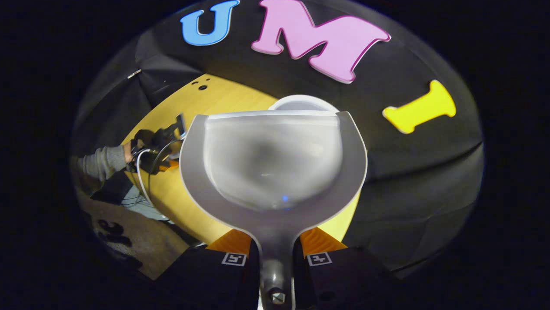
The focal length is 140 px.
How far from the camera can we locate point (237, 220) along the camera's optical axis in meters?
0.118

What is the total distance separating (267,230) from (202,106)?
65.5 centimetres

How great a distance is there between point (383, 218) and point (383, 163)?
0.310m

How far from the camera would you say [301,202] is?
0.486 feet

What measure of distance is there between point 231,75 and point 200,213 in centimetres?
74.6

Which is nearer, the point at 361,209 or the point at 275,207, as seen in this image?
the point at 275,207

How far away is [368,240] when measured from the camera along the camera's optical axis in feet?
1.443

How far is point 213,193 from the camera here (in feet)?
0.463

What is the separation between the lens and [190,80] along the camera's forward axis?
2.240 feet

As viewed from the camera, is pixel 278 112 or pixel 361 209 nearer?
pixel 278 112

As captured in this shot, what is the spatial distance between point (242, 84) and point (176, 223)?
793 millimetres

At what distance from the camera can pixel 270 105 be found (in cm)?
64.1

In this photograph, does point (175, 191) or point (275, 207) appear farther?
point (175, 191)

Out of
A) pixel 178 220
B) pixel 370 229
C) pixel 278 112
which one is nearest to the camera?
pixel 278 112

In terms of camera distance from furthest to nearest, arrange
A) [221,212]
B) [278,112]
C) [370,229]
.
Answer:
[370,229] → [278,112] → [221,212]

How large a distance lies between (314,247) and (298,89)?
0.582m

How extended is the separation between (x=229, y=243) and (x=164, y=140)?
304 mm

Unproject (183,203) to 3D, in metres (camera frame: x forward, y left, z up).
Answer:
(0.363, 0.303, -0.180)

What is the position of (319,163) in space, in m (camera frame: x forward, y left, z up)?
(0.163, -0.054, -0.012)

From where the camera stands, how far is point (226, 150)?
0.167 m

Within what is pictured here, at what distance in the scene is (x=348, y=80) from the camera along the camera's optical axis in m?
0.338

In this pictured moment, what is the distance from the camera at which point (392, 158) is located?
486mm

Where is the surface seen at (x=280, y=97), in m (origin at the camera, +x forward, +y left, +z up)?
(0.621, -0.025, 0.316)
